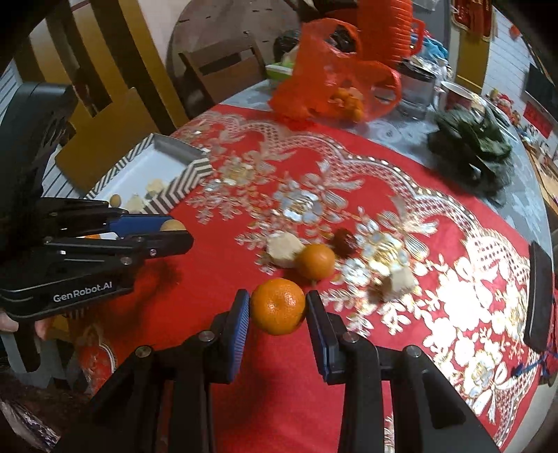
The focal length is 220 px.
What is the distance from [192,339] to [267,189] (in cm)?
21.6

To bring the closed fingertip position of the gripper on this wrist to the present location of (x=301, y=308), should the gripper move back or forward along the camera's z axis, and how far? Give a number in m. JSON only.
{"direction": "back", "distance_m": 0.019}

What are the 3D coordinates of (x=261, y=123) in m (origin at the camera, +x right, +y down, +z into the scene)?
(-0.026, -0.214, 0.350)

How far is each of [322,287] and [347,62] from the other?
0.30m

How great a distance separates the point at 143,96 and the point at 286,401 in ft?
3.19

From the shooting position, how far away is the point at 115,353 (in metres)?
0.18

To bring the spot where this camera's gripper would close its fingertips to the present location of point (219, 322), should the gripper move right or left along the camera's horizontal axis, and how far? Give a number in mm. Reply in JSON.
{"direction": "left", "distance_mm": 27}

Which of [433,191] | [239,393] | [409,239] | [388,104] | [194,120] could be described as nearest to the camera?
[239,393]

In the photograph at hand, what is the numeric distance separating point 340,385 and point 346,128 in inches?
14.51

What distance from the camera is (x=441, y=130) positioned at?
0.728ft

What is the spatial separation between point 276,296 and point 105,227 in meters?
0.14

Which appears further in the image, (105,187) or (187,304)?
(105,187)

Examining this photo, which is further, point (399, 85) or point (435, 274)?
point (399, 85)

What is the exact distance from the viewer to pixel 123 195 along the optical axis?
12.80 inches

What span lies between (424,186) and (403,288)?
16.4 centimetres

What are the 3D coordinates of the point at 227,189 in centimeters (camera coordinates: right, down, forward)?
(-6.4, -6.8, 27.6)

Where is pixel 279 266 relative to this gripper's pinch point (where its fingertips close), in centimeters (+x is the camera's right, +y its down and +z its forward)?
(0.3, -1.2, 7.7)

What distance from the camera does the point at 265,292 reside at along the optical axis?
0.11 m

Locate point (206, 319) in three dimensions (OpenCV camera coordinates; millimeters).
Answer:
(-67, 77, 192)

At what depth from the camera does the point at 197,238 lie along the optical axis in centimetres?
24.2

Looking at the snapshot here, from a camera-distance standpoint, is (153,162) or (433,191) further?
(153,162)

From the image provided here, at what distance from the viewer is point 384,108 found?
0.27 m

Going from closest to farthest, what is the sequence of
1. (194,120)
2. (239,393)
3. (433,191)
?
(239,393), (433,191), (194,120)

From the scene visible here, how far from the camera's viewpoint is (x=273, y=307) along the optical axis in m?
0.11

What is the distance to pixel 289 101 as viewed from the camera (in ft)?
1.05

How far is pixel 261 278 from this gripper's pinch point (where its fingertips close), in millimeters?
76

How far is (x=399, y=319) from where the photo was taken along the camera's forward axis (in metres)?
0.16
